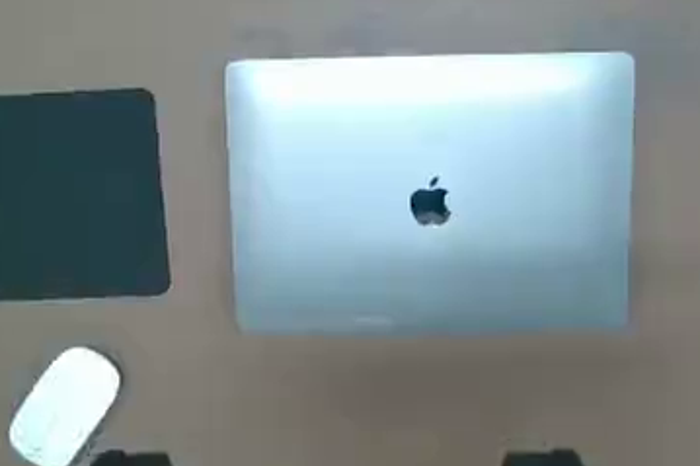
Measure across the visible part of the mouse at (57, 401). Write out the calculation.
True size ≈ 6.3 cm
Edge pixels: (33, 386), (99, 428)
Size in pixels = sqrt((99 - 33)^2 + (428 - 386)^2) = 78 px
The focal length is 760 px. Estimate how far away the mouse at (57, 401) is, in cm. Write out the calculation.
Distance = focal length * true size / size in pixels = 760 * 6.3 / 78 = 61.4 cm
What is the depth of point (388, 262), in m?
0.586
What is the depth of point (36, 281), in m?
0.608
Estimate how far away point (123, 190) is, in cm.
59.4
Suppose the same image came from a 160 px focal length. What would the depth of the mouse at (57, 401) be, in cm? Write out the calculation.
Distance = focal length * true size / size in pixels = 160 * 6.3 / 78 = 12.9 cm
